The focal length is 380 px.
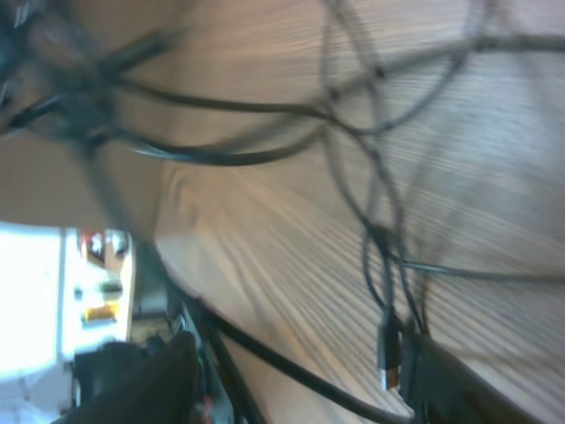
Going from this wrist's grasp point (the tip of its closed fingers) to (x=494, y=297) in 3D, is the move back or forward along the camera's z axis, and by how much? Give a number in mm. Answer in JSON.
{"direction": "forward", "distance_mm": 82}

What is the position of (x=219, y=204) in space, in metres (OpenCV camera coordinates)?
(-0.086, -0.011, 0.537)

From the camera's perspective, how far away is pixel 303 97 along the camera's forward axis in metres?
0.346

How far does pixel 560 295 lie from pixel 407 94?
0.140m

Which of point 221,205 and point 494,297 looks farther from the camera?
point 221,205

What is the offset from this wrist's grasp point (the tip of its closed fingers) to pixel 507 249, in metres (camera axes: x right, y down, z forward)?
(0.100, -0.017, 0.077)

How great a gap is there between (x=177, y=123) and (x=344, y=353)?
0.642 meters

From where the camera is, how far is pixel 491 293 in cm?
17.8

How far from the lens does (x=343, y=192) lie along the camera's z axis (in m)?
0.287

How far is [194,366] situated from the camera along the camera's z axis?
0.316 feet

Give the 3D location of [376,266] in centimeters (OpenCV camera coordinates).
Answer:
(6.2, 3.6, 25.0)

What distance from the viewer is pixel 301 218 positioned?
0.339m

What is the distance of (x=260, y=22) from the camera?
17.29 inches

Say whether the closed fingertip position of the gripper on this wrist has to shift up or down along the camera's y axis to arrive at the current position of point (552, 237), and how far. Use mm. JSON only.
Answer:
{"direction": "up", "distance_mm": 24}

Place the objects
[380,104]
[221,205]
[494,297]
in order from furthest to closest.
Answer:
[221,205] → [380,104] → [494,297]

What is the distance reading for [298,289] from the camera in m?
0.338

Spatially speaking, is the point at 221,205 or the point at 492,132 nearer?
the point at 492,132

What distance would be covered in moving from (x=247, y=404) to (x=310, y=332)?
151 millimetres

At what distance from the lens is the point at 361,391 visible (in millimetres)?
257

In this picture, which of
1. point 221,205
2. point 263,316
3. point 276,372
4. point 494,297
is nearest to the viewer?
point 494,297

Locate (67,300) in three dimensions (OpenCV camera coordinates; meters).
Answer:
(-1.237, 0.514, 2.271)

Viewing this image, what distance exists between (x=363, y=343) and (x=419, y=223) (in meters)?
0.096

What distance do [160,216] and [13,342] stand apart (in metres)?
1.963

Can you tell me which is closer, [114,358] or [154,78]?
[114,358]

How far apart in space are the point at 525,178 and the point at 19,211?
0.908 metres

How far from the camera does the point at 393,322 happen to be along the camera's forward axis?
0.768 ft

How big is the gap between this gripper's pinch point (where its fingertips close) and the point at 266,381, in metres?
0.324
